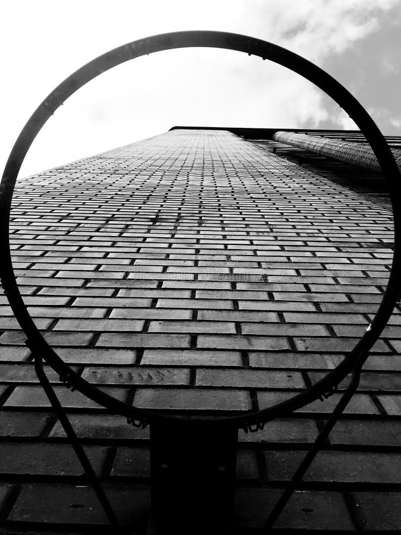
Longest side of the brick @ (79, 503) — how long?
21.0 centimetres
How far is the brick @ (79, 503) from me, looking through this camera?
97.4 centimetres
